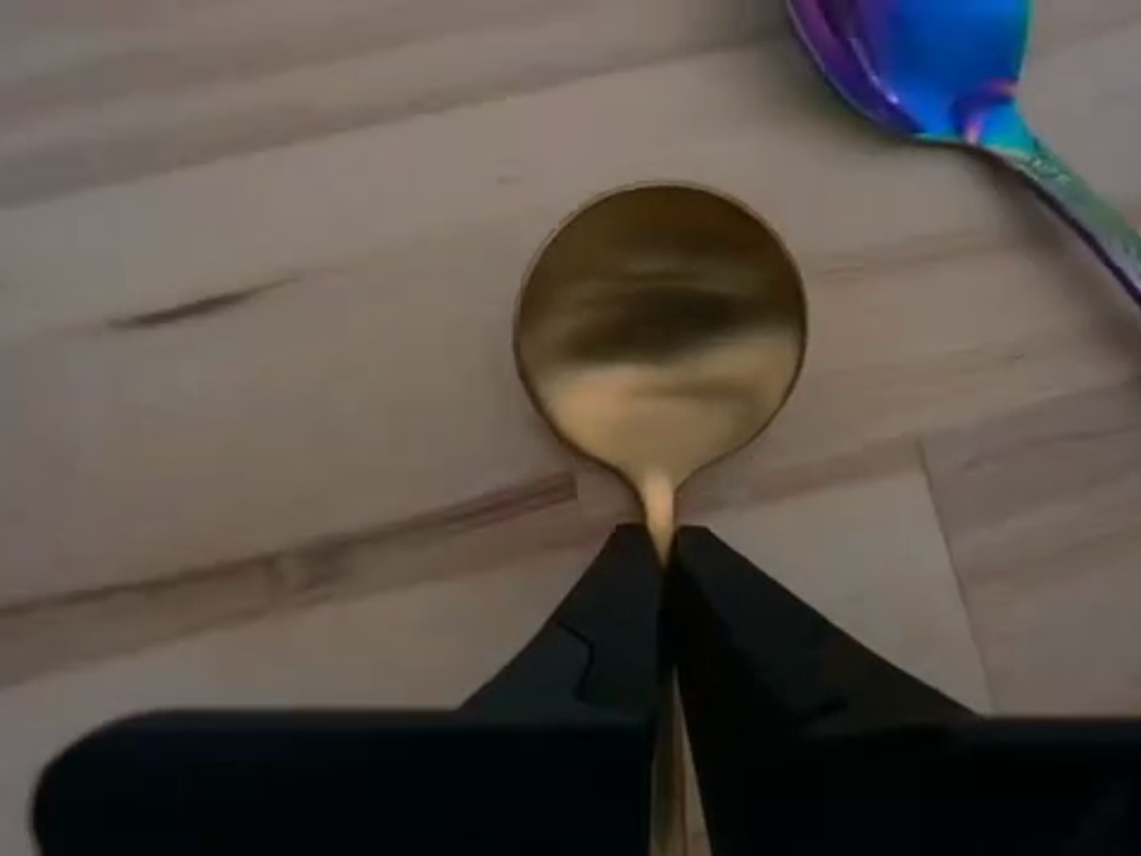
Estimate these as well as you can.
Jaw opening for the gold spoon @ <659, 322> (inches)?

1.5 inches or so.

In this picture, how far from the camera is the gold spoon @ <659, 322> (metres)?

That's 0.107 metres.

